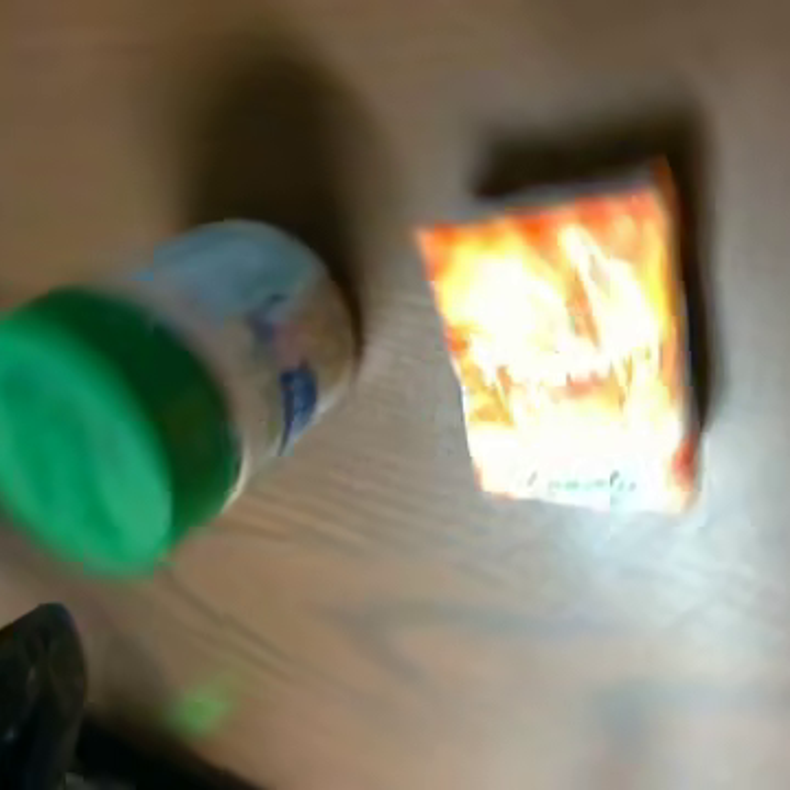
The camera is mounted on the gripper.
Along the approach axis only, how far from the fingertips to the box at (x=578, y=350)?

7.1 centimeters.

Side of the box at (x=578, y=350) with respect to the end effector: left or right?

Confirmed: right.

